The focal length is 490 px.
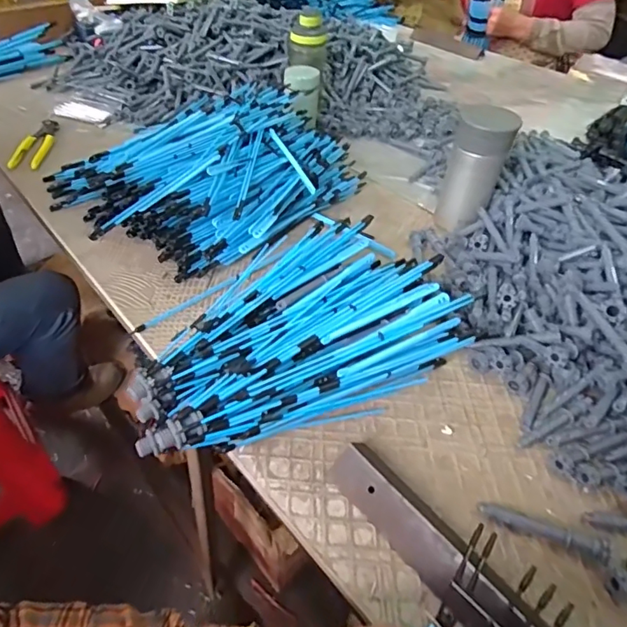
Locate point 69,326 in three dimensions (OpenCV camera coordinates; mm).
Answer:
(-467, 20, 898)

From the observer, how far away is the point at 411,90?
1.025m

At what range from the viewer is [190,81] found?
3.038 feet

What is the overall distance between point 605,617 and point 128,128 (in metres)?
0.914

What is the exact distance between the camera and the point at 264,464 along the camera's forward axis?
1.512 feet

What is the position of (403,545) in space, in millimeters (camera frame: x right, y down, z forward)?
(67, 178, 425)

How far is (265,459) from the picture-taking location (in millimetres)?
464

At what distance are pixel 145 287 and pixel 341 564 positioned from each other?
0.371 m

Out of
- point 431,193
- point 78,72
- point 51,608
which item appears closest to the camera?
point 51,608

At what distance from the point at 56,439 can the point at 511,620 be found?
1.199m

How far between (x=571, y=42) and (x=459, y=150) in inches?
38.88

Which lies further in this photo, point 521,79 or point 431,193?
point 521,79

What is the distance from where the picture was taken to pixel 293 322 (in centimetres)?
48.9

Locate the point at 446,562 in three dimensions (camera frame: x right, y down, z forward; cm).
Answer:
(9.4, 17.8, 40.1)

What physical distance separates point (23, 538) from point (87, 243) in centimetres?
82.1

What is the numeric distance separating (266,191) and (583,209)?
0.406m

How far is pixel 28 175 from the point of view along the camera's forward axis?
28.24 inches

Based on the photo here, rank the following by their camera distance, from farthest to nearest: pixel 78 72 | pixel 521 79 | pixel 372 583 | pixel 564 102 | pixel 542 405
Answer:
pixel 521 79, pixel 564 102, pixel 78 72, pixel 542 405, pixel 372 583

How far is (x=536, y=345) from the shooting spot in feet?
1.770

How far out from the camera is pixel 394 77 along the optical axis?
103.0 cm

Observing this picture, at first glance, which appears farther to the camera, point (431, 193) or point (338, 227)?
point (431, 193)

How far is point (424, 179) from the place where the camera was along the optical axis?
82.1cm

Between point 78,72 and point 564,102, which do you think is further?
point 564,102
